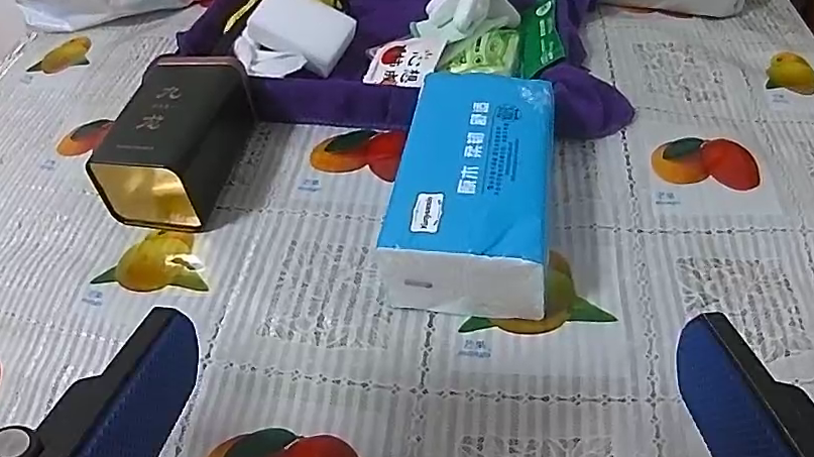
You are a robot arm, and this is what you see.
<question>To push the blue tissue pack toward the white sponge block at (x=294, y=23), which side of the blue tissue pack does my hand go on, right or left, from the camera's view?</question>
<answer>Right</answer>
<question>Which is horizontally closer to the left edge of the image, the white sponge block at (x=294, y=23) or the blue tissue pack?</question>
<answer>The white sponge block</answer>
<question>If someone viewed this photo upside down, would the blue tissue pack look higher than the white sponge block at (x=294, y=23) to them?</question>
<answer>Yes</answer>
